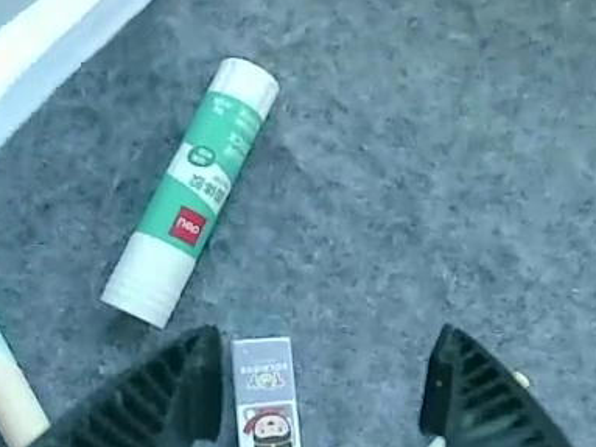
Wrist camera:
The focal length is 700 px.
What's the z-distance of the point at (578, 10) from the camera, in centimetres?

From the lens, the point at (578, 10) is about 23.3 centimetres away.

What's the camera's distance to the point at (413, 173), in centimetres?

The camera is separated from the point at (413, 173) by 21.8 centimetres.

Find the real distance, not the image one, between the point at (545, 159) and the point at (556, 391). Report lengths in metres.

The point at (545, 159) and the point at (556, 391) sit about 0.070 metres from each other.

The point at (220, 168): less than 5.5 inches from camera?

No

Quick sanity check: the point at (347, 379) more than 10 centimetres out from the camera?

Yes

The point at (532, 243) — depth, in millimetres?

The point at (532, 243) sits 213 millimetres from the camera.

